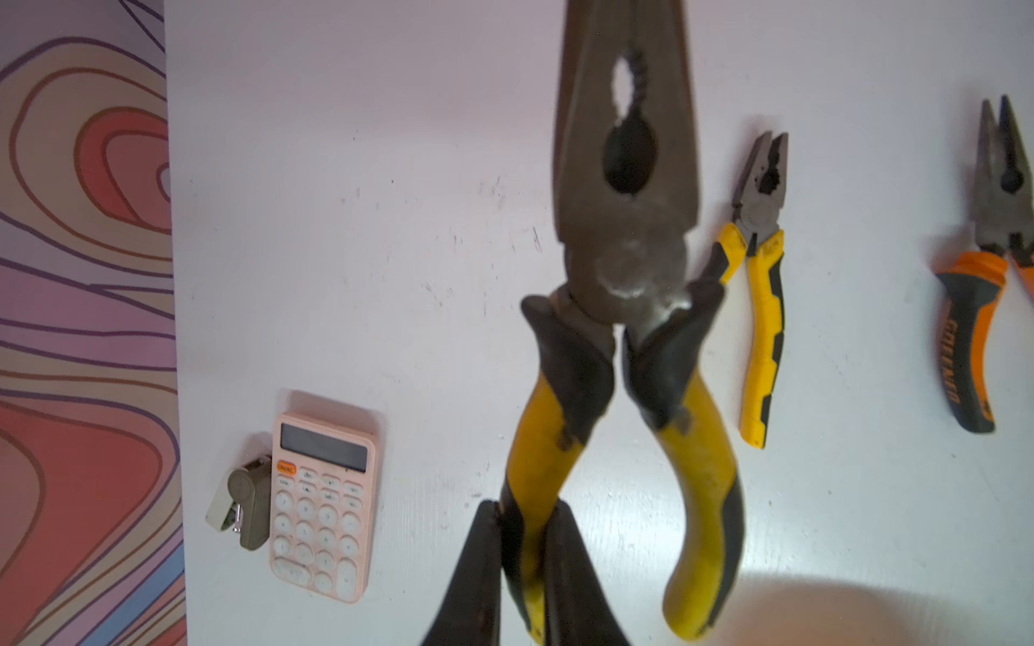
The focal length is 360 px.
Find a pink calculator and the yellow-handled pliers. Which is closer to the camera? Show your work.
Pink calculator: pixel (325, 456), depth ~ 27.9 cm
Yellow-handled pliers: pixel (752, 236), depth ~ 21.7 cm
Compare the depths: 21.7 < 27.9
Closer: yellow-handled pliers
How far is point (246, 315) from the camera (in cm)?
29.7
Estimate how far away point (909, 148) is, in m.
0.209
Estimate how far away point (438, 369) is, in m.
0.271
